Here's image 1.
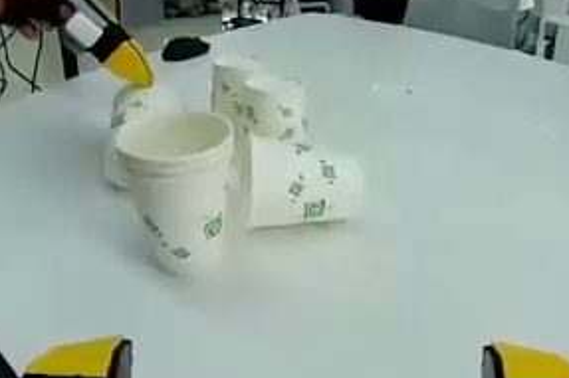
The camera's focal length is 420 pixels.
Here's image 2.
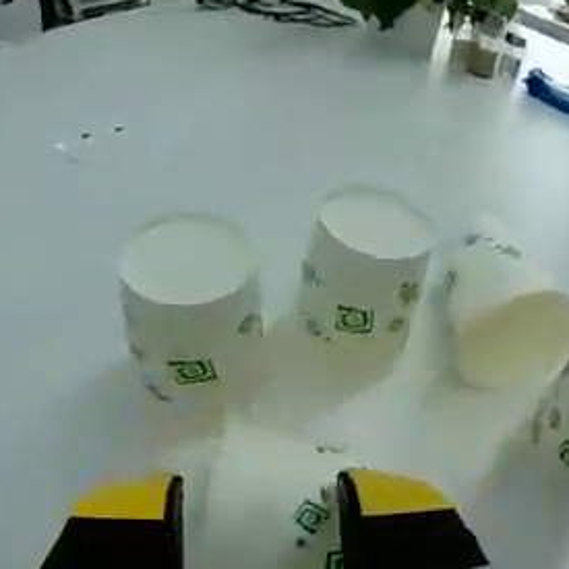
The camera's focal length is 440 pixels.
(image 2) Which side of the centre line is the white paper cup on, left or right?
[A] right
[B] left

A

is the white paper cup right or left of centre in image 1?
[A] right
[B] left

B

